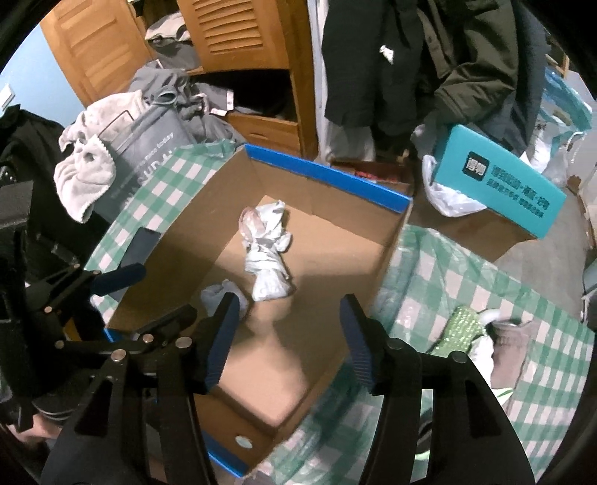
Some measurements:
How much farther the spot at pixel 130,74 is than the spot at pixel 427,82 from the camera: 287 mm.
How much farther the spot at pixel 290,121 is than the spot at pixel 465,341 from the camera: 516 mm.
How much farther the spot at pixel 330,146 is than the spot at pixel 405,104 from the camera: 295 mm.
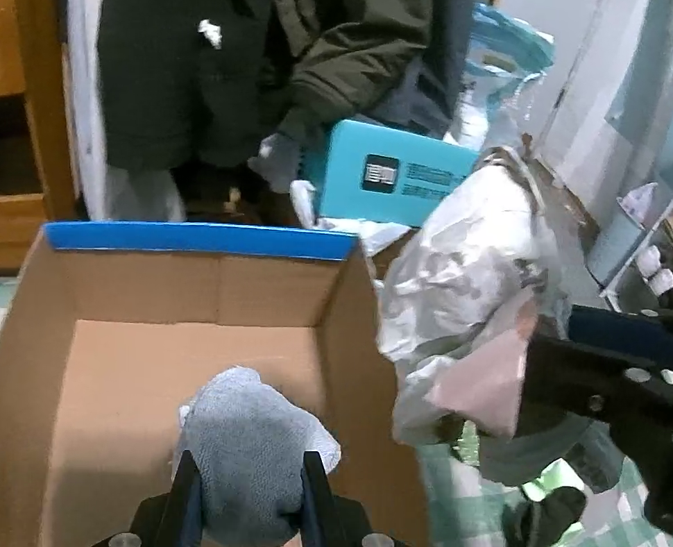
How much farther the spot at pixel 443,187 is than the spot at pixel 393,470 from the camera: 399 mm.
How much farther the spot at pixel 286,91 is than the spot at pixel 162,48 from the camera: 164 mm.
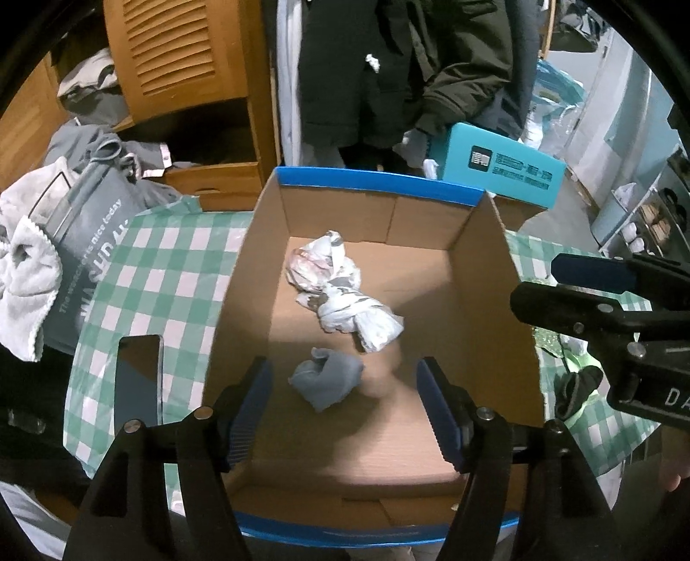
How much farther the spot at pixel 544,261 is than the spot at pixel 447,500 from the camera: 166 mm.
